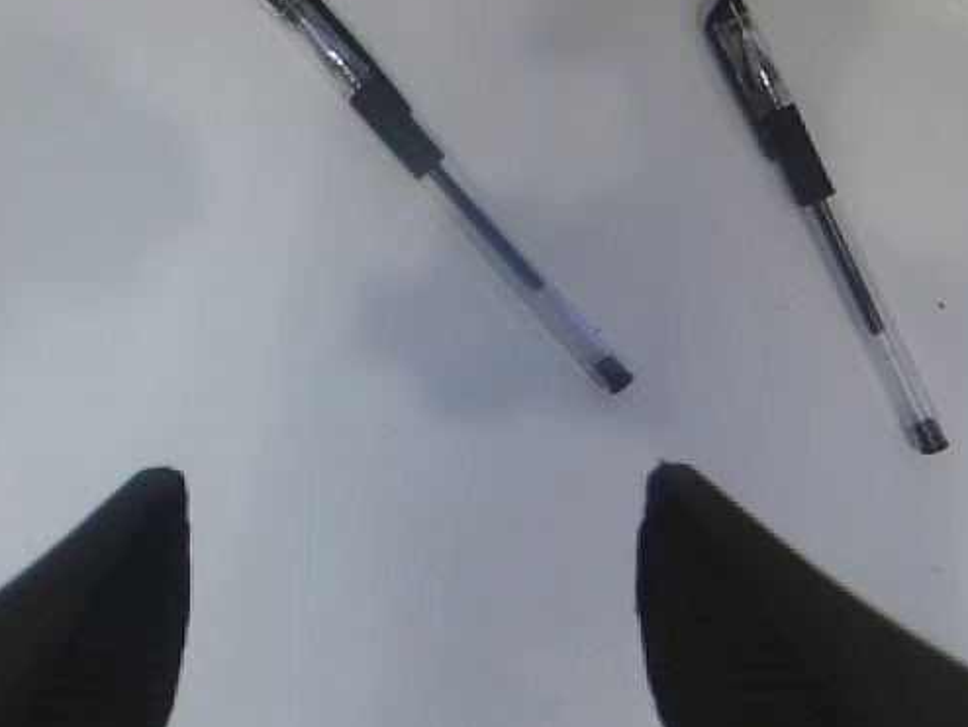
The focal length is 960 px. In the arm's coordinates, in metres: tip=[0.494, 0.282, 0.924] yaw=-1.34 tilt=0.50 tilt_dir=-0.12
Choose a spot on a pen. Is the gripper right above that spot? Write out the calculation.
Pen: pixel (294, 4)
Where the gripper would land: (307, 448)
Error right in the image: about -0.007 m
Error up in the image: about 0.123 m
Image right, in the arm's axes = (cos(yaw), sin(yaw)) = (cos(-1.34), sin(-1.34)) = (0.229, -0.973)
Image up, in the arm's axes = (-sin(yaw), cos(yaw)) = (0.973, 0.229)
Move = error right * image right + error up * image up = -0.007 * (0.229, -0.973) + 0.123 * (0.973, 0.229) = (0.118, 0.035) m
New position = tip + move = (0.494, 0.282) + (0.118, 0.035) = (0.612, 0.317) m
Length of the move = sqrt(0.118^2 + 0.035^2) = 0.123 m
Lined up (within 0.02 m)? 0.123 >= 0.02, so no
